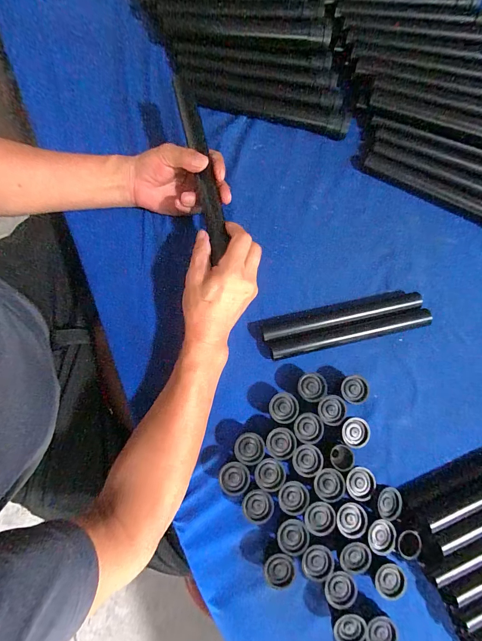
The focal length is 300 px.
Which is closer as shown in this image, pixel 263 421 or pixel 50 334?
pixel 263 421

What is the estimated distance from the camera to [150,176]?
1.274 ft

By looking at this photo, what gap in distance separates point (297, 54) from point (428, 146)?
24.1cm

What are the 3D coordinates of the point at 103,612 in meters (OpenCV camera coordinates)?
(-0.421, 0.901, 0.900)

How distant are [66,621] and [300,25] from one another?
727 mm

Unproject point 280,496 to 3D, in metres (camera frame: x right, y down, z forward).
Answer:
(0.045, 0.201, 0.334)

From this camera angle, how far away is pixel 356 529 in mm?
326

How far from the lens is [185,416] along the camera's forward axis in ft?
1.055

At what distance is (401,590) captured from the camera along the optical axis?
1.034 ft

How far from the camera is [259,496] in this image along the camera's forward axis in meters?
0.334

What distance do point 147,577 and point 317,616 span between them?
89.5 cm

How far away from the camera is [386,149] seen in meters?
0.466

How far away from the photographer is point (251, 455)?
0.344 metres

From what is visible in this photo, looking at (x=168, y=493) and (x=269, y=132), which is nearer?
(x=168, y=493)

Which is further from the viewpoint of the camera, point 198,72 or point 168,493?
point 198,72

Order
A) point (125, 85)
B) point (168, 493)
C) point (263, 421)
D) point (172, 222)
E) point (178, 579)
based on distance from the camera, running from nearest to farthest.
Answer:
1. point (168, 493)
2. point (263, 421)
3. point (172, 222)
4. point (125, 85)
5. point (178, 579)

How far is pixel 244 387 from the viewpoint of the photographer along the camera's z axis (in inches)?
15.46

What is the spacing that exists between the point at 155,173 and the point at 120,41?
0.391m

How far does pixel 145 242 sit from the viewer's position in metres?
0.447

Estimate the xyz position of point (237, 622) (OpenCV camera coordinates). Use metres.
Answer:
(-0.004, 0.349, 0.335)

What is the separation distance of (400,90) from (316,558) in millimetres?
641

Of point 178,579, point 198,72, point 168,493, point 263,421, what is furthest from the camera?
point 178,579

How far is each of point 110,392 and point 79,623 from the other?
278 millimetres
